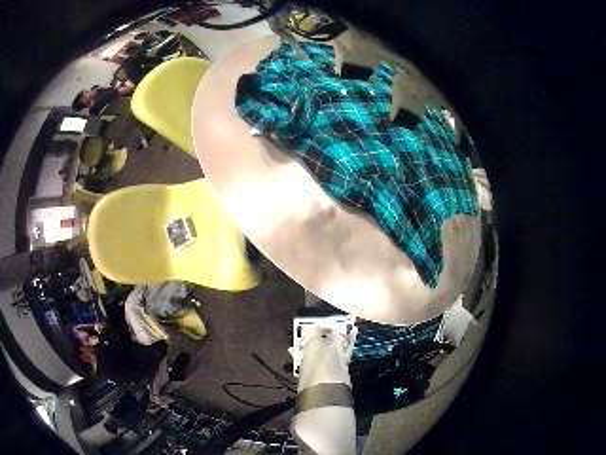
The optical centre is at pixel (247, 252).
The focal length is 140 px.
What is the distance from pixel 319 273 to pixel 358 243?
2.78 inches

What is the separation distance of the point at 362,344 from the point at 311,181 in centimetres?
35.7

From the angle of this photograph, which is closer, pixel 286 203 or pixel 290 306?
pixel 286 203

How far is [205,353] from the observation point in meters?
1.33

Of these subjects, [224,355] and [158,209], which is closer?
[158,209]

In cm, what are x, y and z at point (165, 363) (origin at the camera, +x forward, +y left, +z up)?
(76.0, 58.2, -79.9)

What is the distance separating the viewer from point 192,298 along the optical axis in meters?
1.27

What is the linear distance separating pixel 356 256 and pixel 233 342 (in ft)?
4.60

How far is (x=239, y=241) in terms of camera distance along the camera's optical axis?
1.869 feet

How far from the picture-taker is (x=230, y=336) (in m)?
1.24

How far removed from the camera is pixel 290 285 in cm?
100.2

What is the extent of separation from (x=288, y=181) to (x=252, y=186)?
0.05 m

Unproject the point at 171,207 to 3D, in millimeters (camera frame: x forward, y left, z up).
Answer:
(664, 390, 232)

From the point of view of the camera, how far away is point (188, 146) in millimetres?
369

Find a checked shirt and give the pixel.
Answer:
[360,143]

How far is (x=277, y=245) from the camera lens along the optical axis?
0.663 ft

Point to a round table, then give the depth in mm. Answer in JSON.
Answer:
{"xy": [285, 218], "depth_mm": 193}

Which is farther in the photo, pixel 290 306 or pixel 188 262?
pixel 290 306

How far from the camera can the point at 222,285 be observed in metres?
0.61
